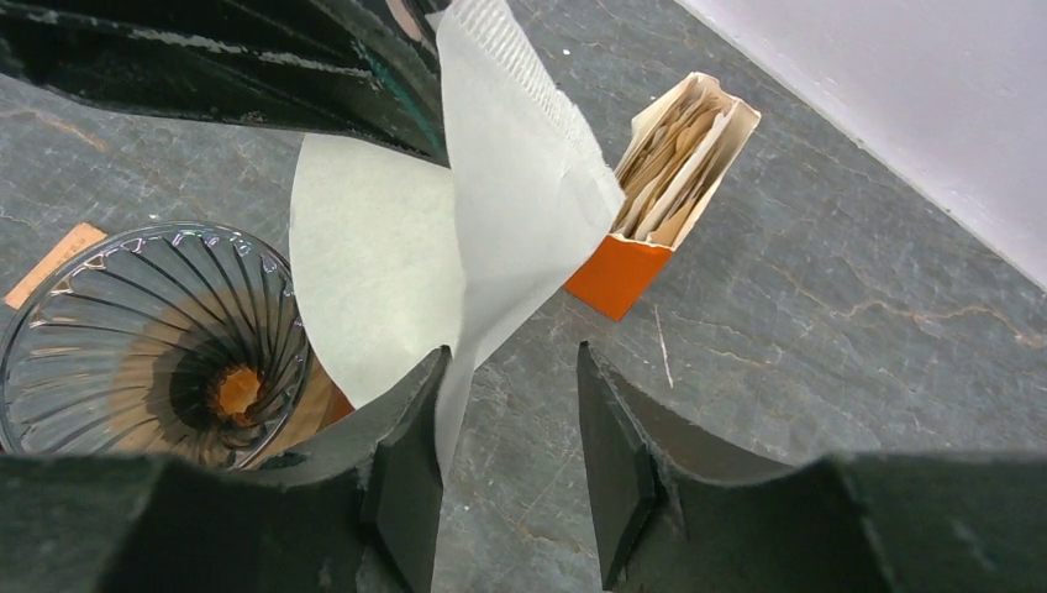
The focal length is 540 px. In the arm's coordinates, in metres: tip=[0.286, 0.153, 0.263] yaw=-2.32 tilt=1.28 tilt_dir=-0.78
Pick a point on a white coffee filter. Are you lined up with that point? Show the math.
White coffee filter: pixel (494, 210)
Spot straight below the gripper: (479, 456)
Error right in the image ≈ -0.009 m (measured parallel to the ground, though from here the point appears right of the landing spot)
Error up in the image ≈ 0.018 m
Image right, in the arm's axes = (cos(yaw), sin(yaw)) = (cos(-2.32), sin(-2.32)) = (-0.681, -0.732)
Image up, in the arm's axes = (-sin(yaw), cos(yaw)) = (0.732, -0.681)
Move = error right × image right + error up × image up = -0.009 × (-0.681, -0.732) + 0.018 × (0.732, -0.681) = (0.019, -0.006) m
New position = tip + move = (0.286, 0.153) + (0.019, -0.006) = (0.305, 0.147) m
Distance to move = √(0.019² + (-0.006)²) = 0.01992 m
Lined up (within 0.02 m)? 0.01992 < 0.02, so yes
